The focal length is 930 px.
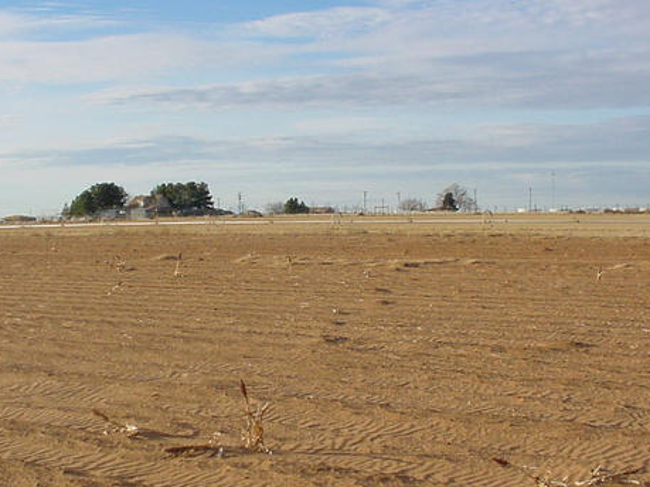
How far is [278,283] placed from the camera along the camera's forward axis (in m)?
21.3

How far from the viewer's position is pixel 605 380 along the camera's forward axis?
9917mm

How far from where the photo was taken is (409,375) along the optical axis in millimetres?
10191

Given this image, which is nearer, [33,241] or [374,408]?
[374,408]

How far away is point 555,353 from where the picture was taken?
38.1 feet

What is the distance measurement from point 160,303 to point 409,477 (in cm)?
1162

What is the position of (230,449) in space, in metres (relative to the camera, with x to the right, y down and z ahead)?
(-0.75, 1.63, 7.31)

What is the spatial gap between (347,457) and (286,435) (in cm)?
82

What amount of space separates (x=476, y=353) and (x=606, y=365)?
1.61 meters

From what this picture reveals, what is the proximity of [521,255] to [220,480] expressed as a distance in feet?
85.5

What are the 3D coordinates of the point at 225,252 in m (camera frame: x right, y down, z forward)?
(-3.74, 0.35, 35.00)

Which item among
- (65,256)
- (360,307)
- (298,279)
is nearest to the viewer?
(360,307)

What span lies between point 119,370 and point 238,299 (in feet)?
24.4

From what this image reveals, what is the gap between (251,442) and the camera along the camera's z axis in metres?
7.34

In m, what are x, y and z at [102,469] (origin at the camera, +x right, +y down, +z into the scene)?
(-1.67, 1.69, 6.89)

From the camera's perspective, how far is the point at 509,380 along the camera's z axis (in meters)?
9.92

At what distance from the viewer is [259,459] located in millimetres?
7042

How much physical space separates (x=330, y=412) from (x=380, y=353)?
3.20 m

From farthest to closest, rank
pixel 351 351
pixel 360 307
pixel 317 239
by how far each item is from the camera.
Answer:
pixel 317 239, pixel 360 307, pixel 351 351

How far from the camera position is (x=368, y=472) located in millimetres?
6752

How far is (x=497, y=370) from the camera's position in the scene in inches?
413

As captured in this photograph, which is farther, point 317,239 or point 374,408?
point 317,239

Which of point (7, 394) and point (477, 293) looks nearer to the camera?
point (7, 394)
